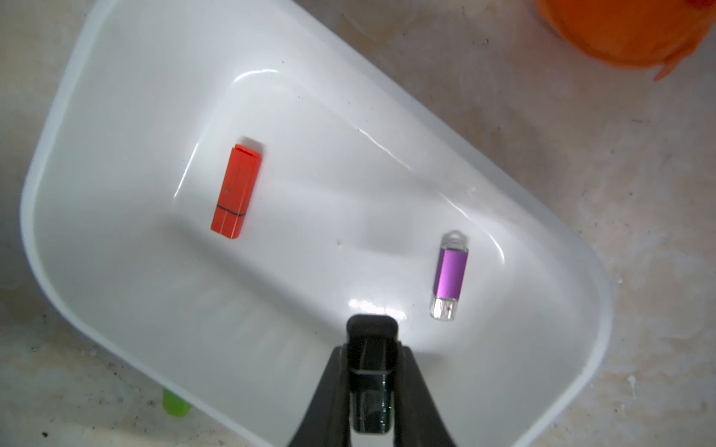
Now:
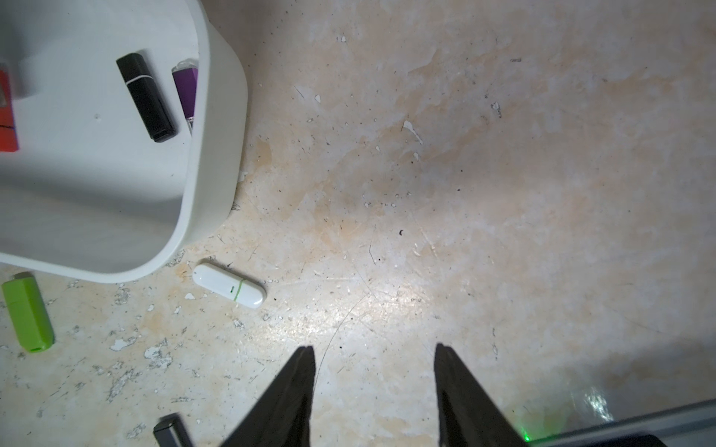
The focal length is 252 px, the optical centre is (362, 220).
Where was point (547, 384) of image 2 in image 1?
out of view
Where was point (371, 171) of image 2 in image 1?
[568, 408]
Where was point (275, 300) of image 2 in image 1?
out of view
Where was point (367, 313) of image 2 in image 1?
out of view
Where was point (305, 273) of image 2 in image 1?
out of view
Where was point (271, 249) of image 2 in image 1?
hidden
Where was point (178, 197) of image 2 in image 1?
hidden
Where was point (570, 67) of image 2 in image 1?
out of view
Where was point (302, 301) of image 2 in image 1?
out of view
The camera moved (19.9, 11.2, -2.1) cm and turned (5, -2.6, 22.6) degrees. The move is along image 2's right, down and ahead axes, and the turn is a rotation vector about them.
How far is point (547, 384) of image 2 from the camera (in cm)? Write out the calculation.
Match in image 1: out of view, so can't triangulate
Depth ≈ 21.0 cm
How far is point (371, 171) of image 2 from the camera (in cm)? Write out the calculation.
Match in image 1: (568, 408)
Lens distortion: small, but non-square pixels can throw off triangulation
Depth ≈ 19.2 cm
